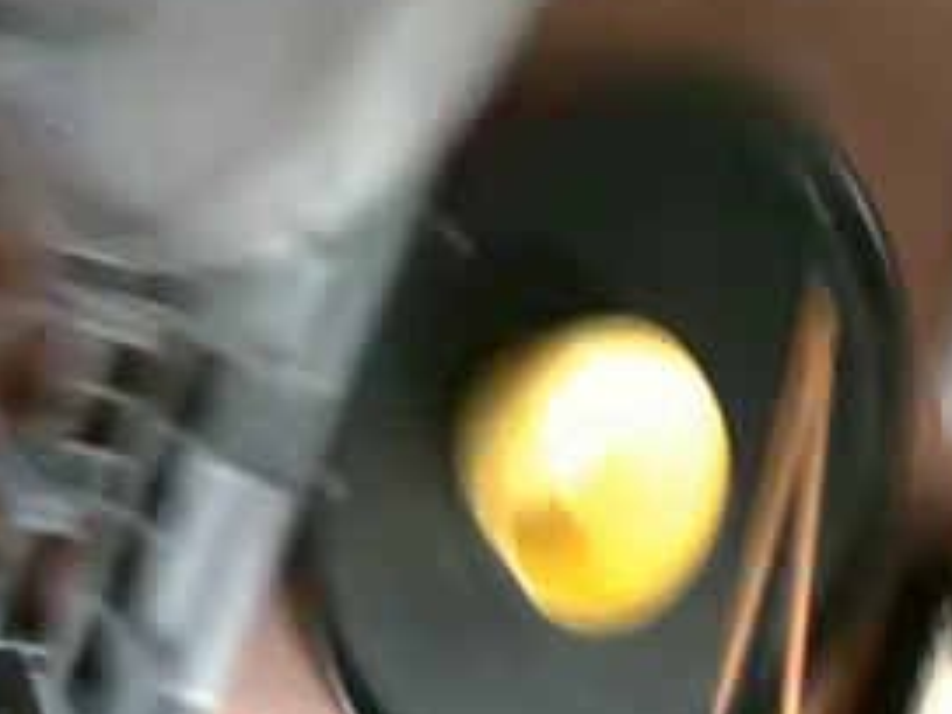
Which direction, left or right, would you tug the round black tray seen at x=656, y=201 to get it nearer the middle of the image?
left
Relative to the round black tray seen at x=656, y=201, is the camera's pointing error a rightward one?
no
